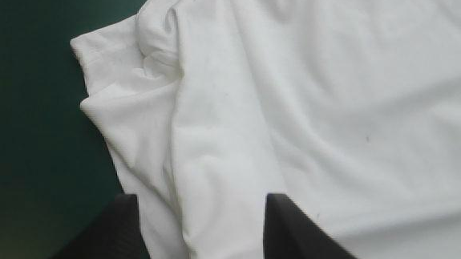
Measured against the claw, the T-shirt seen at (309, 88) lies right.
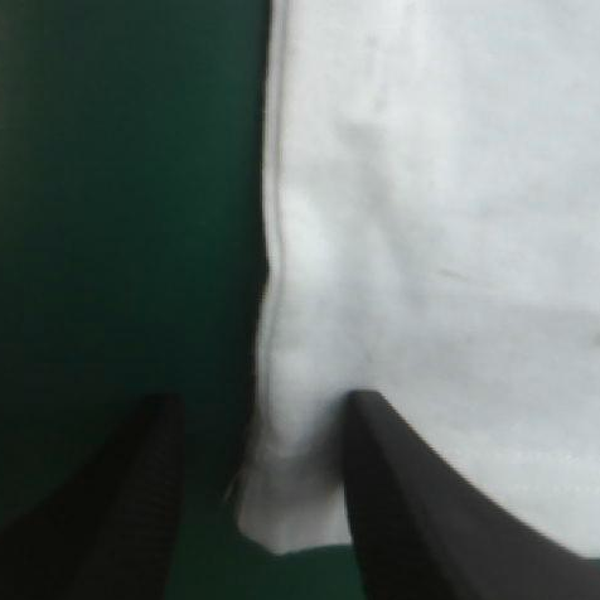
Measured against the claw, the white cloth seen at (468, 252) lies right.
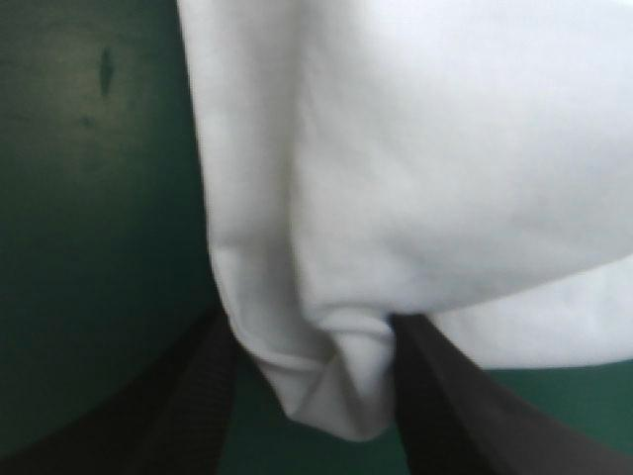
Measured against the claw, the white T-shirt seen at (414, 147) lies right.
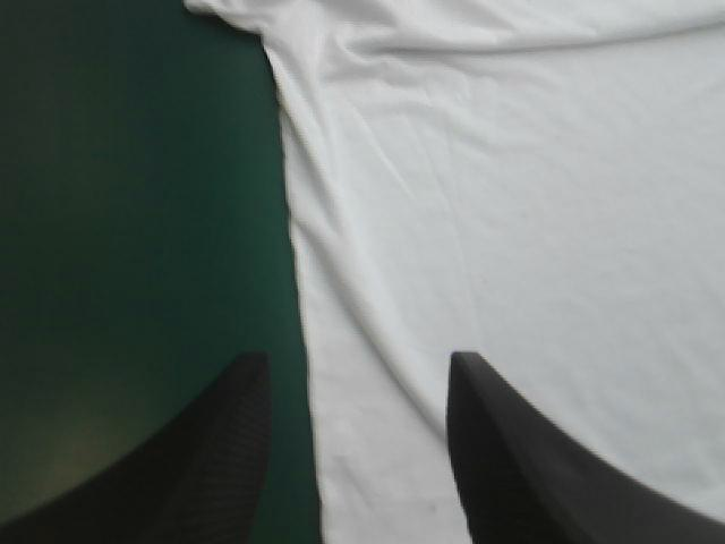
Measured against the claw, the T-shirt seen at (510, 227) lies right.
